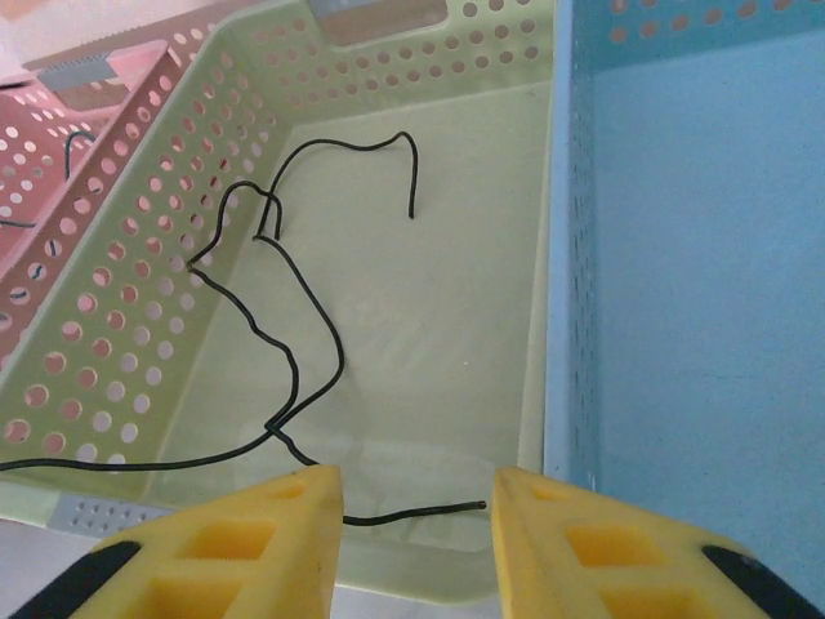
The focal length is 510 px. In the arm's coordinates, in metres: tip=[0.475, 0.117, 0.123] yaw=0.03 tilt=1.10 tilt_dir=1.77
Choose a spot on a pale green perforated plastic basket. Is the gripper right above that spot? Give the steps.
Pale green perforated plastic basket: at (135, 366)
Spot straight below the gripper: (511, 568)
Error right in the image: about -0.169 m
Error up in the image: about 0.090 m
Image right, in the arm's axes = (cos(yaw), sin(yaw)) = (cos(0.03), sin(0.03)) = (1.000, 0.030)
Image up, in the arm's axes = (-sin(yaw), cos(yaw)) = (-0.030, 1.000)
Move = error right * image right + error up * image up = -0.169 * (1.000, 0.030) + 0.090 * (-0.030, 1.000) = (-0.172, 0.085) m
New position = tip + move = (0.475, 0.117) + (-0.172, 0.085) = (0.303, 0.202) m
Length of the move = sqrt((-0.172)^2 + 0.085^2) = 0.192 m
Lined up (within 0.02 m)? 0.192 >= 0.02, so no
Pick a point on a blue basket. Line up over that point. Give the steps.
Blue basket: at (686, 379)
Spot straight below the gripper: (511, 568)
Error right in the image: about 0.071 m
Error up in the image: about 0.059 m
Image right, in the arm's axes = (cos(yaw), sin(yaw)) = (cos(0.03), sin(0.03)) = (1.000, 0.030)
Image up, in the arm's axes = (-sin(yaw), cos(yaw)) = (-0.030, 1.000)
Move = error right * image right + error up * image up = 0.071 * (1.000, 0.030) + 0.059 * (-0.030, 1.000) = (0.069, 0.061) m
New position = tip + move = (0.475, 0.117) + (0.069, 0.061) = (0.544, 0.178) m
Length of the move = sqrt(0.069^2 + 0.061^2) = 0.092 m
Lined up already (within 0.02 m)? 0.092 >= 0.02, so no
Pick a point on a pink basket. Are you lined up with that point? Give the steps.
Pink basket: at (61, 206)
Spot straight below the gripper: (511, 568)
Error right in the image: about -0.205 m
Error up in the image: about 0.167 m
Image right, in the arm's axes = (cos(yaw), sin(yaw)) = (cos(0.03), sin(0.03)) = (1.000, 0.030)
Image up, in the arm's axes = (-sin(yaw), cos(yaw)) = (-0.030, 1.000)
Move = error right * image right + error up * image up = -0.205 * (1.000, 0.030) + 0.167 * (-0.030, 1.000) = (-0.210, 0.161) m
New position = tip + move = (0.475, 0.117) + (-0.210, 0.161) = (0.265, 0.278) m
Length of the move = sqrt((-0.210)^2 + 0.161^2) = 0.265 m
Lined up (within 0.02 m)? 0.265 >= 0.02, so no
